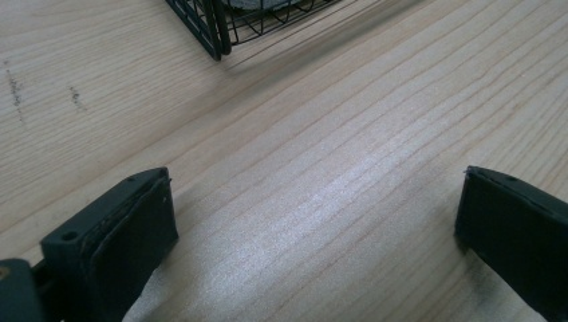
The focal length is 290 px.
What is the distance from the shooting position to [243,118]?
114mm

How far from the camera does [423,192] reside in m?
0.100

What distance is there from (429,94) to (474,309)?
79 mm

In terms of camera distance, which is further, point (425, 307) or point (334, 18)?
point (334, 18)

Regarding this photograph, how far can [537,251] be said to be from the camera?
0.207ft

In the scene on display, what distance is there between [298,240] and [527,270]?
5.8cm

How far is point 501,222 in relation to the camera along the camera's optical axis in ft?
0.233

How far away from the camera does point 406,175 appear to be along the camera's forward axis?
10.3cm

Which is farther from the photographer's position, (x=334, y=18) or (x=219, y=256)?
(x=334, y=18)

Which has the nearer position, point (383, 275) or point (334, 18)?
point (383, 275)

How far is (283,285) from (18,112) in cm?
12.5

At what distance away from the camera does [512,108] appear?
116 mm

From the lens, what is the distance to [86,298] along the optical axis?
0.054 meters

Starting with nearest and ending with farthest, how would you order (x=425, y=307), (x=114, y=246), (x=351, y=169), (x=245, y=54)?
(x=114, y=246) < (x=425, y=307) < (x=351, y=169) < (x=245, y=54)

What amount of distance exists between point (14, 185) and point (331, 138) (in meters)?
0.115

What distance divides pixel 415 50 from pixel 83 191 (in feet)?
0.482

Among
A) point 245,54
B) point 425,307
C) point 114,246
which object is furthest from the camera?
point 245,54

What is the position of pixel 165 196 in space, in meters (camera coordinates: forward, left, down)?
(0.079, 0.032, 0.010)

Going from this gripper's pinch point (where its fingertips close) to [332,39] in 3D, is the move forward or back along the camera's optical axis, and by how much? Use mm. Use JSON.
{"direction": "forward", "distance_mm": 22}

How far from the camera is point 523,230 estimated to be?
0.066 meters

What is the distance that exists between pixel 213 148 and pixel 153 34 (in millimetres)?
72

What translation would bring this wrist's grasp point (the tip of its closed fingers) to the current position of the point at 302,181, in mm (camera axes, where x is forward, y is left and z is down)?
(-10, 4, 1)

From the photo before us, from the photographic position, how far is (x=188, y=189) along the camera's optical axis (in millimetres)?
101

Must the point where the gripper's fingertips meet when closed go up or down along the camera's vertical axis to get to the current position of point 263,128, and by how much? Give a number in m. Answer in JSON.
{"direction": "up", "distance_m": 0.019}

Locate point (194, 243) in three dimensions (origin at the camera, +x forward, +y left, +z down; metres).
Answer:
(0.093, 0.028, 0.027)

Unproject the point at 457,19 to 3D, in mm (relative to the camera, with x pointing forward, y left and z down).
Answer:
(140, -85, -69)

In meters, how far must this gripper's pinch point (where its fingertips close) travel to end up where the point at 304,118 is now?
0.023
